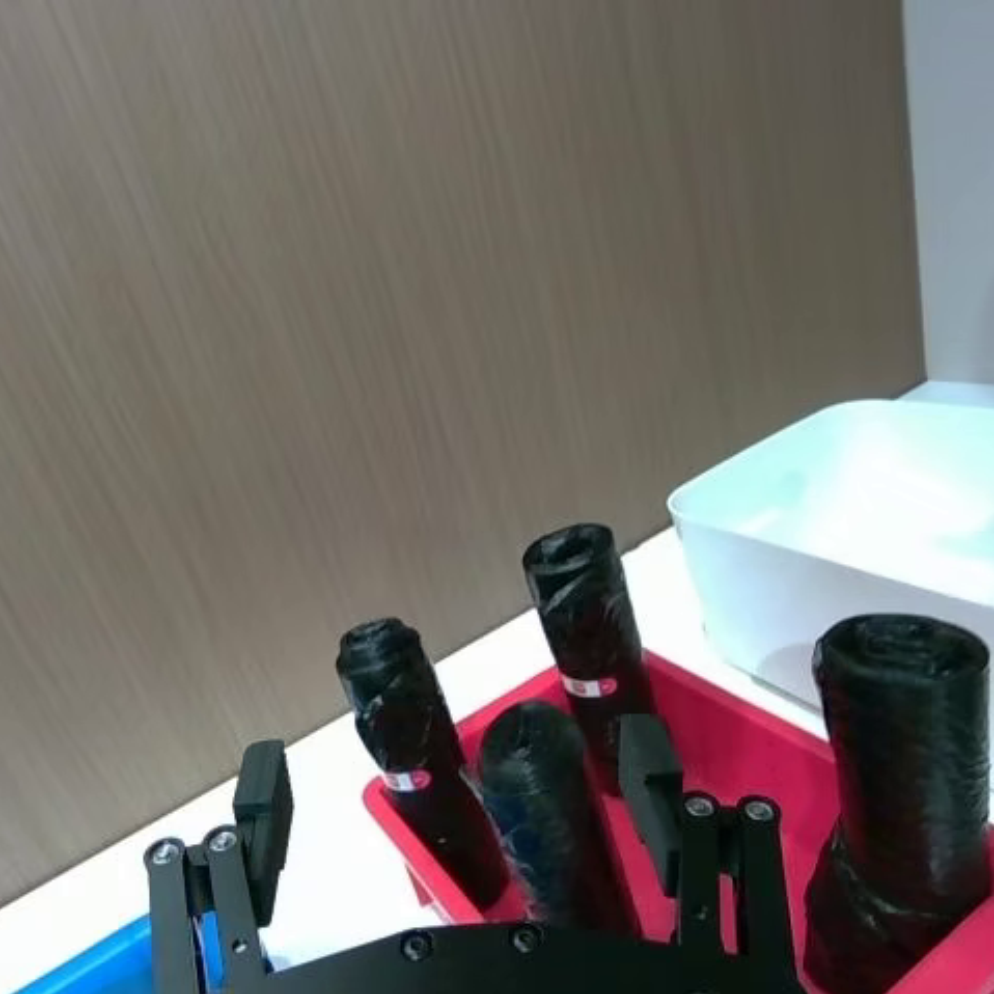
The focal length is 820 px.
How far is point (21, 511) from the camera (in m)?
0.49
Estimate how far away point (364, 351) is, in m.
0.57
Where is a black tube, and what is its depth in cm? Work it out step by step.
Location: (405, 727)
Opposite edges: (387, 779), (461, 752)
Size in the image = √((461 − 387)² + (779 − 752)²) = 79 px
Actual size ≈ 3.7 cm
Depth = focal length × actual size ÷ size in the image = 820 × 3.7 ÷ 79 = 38.4 cm
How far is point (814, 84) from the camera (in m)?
0.72
